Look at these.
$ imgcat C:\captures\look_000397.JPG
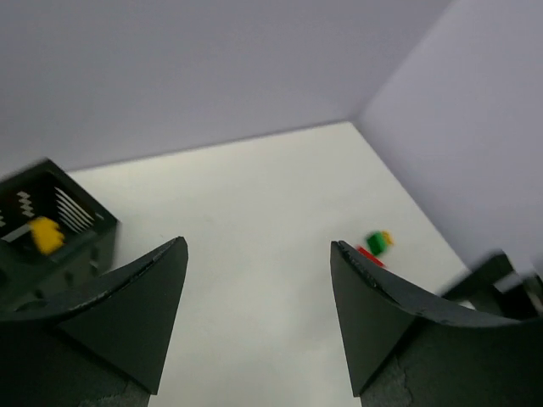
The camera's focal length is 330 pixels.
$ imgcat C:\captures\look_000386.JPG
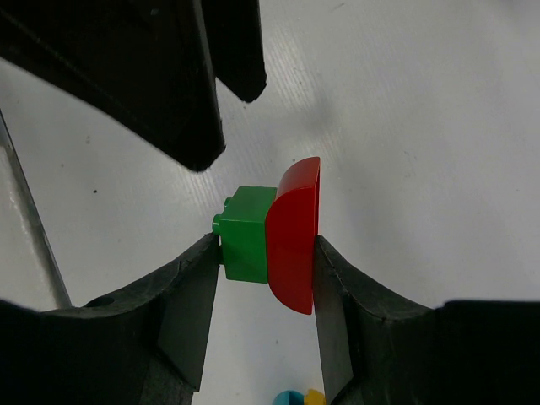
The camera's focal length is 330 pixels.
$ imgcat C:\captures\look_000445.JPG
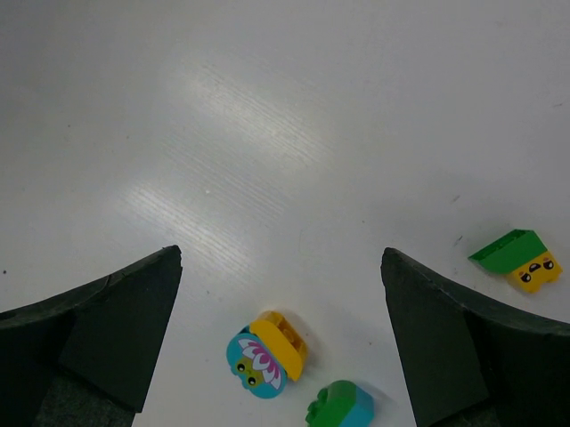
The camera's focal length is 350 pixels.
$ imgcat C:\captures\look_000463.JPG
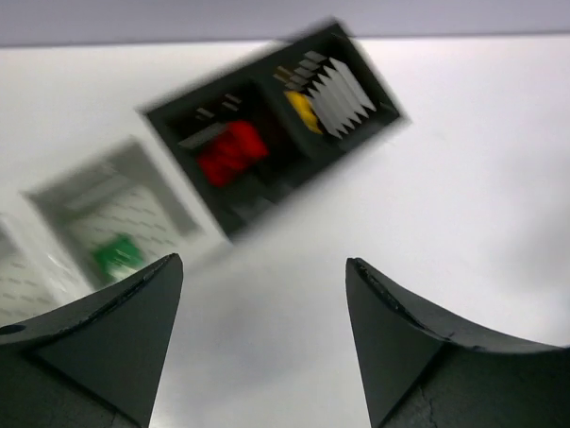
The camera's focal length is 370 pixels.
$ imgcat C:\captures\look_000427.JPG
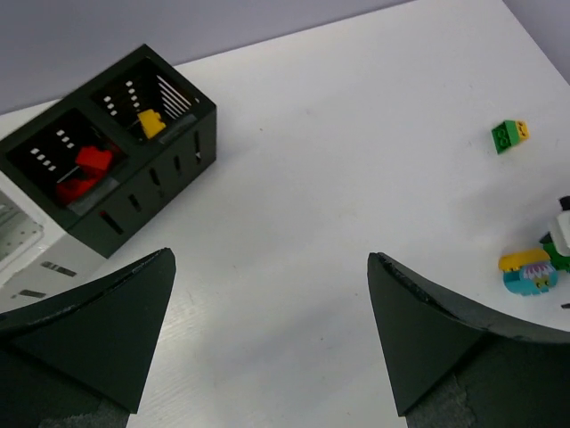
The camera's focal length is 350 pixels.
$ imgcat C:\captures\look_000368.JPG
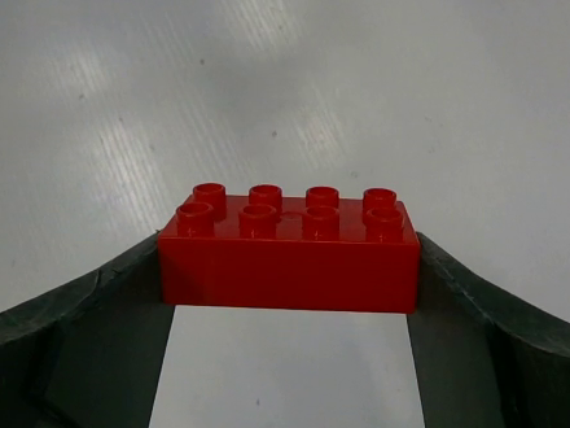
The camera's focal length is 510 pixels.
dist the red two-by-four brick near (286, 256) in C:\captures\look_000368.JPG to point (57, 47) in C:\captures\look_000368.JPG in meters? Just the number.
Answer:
0.323
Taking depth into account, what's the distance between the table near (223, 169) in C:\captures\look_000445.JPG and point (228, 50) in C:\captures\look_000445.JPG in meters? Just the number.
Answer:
0.121
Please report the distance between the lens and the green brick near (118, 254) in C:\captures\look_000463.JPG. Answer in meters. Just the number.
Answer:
0.310
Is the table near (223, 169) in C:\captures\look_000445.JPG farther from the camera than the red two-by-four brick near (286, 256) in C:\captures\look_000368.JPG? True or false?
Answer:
True.
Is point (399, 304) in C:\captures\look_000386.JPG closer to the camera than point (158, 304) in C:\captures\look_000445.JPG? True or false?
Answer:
True.
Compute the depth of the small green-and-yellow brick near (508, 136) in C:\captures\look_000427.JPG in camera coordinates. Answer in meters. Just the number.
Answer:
0.559
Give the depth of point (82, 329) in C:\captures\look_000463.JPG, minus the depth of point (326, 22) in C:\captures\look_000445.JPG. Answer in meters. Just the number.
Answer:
-0.257
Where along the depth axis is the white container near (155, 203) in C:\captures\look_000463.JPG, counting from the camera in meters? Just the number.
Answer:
0.339
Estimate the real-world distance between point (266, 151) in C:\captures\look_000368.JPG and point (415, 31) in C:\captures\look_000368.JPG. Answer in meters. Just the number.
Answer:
0.139
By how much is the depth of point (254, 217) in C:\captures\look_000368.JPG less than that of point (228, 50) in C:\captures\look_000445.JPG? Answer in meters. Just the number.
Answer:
0.220
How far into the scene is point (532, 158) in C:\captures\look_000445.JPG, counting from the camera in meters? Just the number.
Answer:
0.298
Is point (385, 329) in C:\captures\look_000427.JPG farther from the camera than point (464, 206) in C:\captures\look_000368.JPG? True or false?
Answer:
False.
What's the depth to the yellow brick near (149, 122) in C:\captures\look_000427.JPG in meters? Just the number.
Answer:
0.423
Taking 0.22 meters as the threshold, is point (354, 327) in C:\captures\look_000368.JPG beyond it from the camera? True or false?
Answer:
True.
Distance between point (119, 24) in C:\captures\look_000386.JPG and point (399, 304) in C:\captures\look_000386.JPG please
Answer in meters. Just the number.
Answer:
0.088
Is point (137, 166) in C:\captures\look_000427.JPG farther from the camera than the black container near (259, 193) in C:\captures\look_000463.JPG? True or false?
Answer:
True.
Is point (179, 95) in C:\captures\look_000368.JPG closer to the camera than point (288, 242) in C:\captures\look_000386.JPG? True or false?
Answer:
False.
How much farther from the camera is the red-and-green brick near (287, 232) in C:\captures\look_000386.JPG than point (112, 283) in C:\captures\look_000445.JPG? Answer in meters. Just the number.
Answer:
0.030
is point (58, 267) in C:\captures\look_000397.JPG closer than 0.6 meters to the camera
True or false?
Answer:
True.
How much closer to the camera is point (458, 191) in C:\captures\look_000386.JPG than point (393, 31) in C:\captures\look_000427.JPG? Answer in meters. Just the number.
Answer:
0.307
